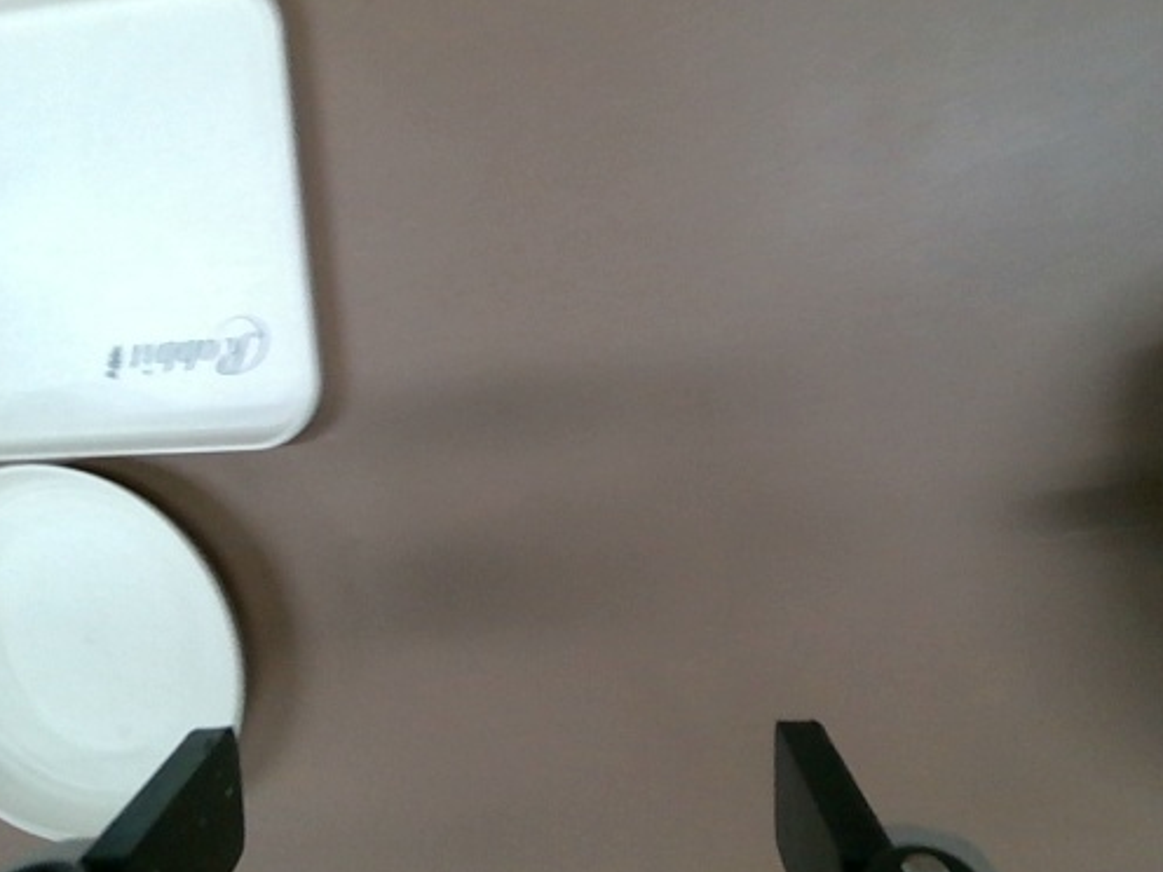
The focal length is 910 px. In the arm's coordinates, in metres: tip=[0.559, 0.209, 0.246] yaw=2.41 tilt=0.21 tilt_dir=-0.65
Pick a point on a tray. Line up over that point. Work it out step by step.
Tray: at (45, 219)
Spot straight below the gripper: (652, 471)
Offset right in the picture: about -0.290 m
Offset up in the picture: about 0.118 m
Picture right, in the arm's axes = (cos(yaw), sin(yaw)) = (cos(2.41), sin(2.41)) = (-0.744, 0.668)
Picture up, in the arm's axes = (-sin(yaw), cos(yaw)) = (-0.668, -0.744)
Move = offset right * picture right + offset up * picture up = -0.290 * (-0.744, 0.668) + 0.118 * (-0.668, -0.744) = (0.137, -0.282) m
Goal = tip + move = (0.559, 0.209) + (0.137, -0.282) = (0.696, -0.073) m
Length of the move = sqrt(0.137^2 + (-0.282)^2) = 0.314 m
Already lined up (within 0.02 m)? 0.314 >= 0.02, so no
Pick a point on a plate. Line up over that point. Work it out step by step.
Plate: at (59, 655)
Spot straight below the gripper: (652, 471)
Offset right in the picture: about -0.312 m
Offset up in the picture: about -0.107 m
Picture right, in the arm's axes = (cos(yaw), sin(yaw)) = (cos(2.41), sin(2.41)) = (-0.744, 0.668)
Picture up, in the arm's axes = (-sin(yaw), cos(yaw)) = (-0.668, -0.744)
Move = offset right * picture right + offset up * picture up = -0.312 * (-0.744, 0.668) + (-0.107) * (-0.668, -0.744) = (0.304, -0.129) m
Goal = tip + move = (0.559, 0.209) + (0.304, -0.129) = (0.863, 0.080) m
Length of the move = sqrt(0.304^2 + (-0.129)^2) = 0.330 m
Already lined up (within 0.02 m)? 0.330 >= 0.02, so no
